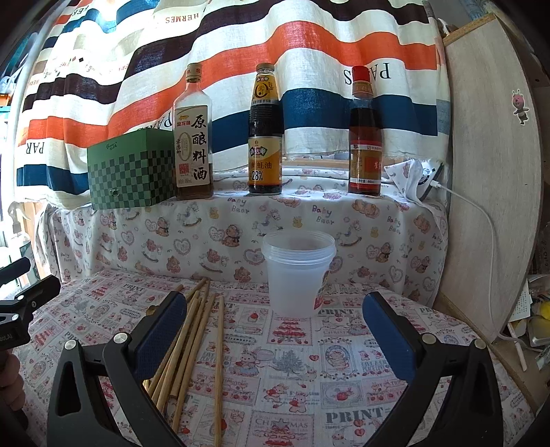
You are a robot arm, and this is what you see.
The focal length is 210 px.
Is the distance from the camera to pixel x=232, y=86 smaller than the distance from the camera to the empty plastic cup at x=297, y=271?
No.
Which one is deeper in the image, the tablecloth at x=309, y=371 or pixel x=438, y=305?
Pixel x=438, y=305.
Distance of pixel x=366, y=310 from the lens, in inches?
3.6 in.
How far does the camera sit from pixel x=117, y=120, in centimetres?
32.3 cm.
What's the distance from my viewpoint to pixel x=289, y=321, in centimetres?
26.5 cm.
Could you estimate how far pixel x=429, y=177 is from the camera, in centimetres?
31.3 cm.
